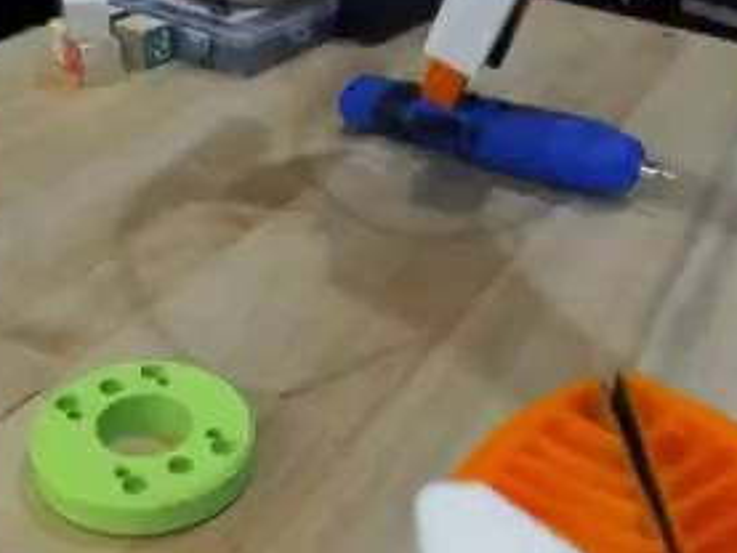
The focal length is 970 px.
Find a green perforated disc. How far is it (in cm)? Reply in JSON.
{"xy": [147, 426], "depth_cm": 40.6}
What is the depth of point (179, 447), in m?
0.38
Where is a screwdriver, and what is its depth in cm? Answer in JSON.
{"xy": [554, 147], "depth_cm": 60.3}
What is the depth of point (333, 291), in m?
0.51
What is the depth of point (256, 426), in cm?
42.3
